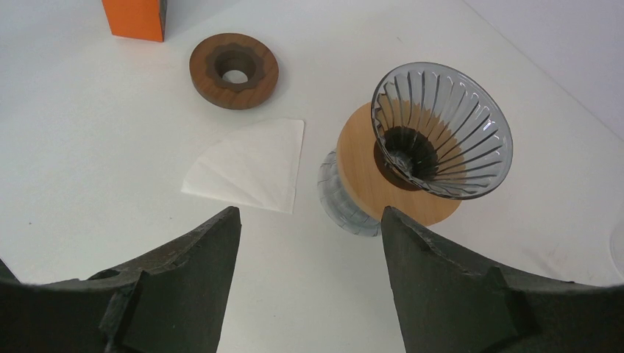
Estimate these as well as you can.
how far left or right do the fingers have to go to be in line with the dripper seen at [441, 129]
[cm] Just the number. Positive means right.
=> +11.2
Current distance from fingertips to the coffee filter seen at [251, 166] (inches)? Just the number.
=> 8.5
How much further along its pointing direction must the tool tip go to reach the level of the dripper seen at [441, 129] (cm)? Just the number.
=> 12.2
